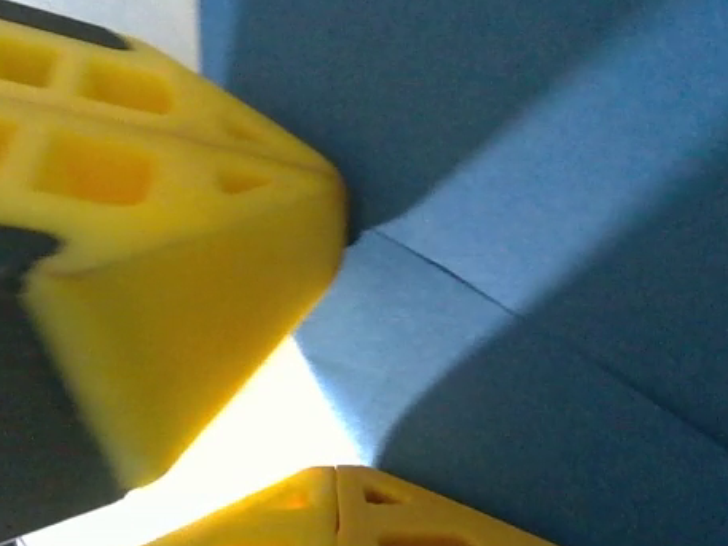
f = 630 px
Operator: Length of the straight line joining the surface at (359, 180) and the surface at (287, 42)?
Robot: 0.021 m
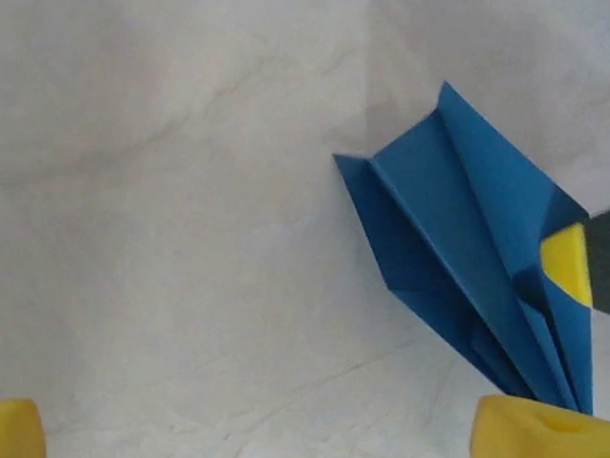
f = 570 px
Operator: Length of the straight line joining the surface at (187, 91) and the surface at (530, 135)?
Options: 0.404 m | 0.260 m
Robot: 0.260 m
